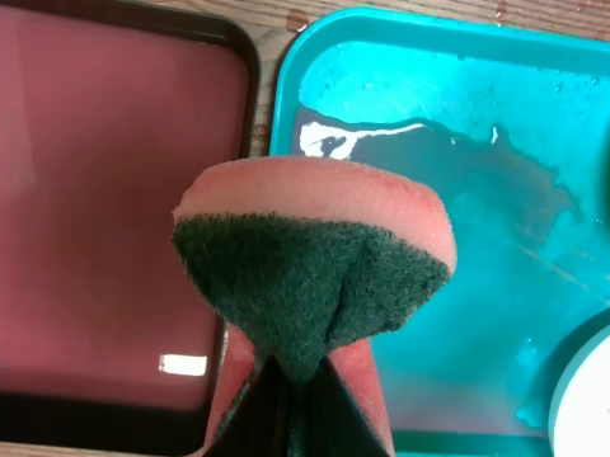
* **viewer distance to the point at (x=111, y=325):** 0.283 metres
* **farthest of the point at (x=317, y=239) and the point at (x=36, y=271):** the point at (x=36, y=271)
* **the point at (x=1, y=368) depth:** 0.286 metres
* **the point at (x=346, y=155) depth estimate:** 0.266 metres
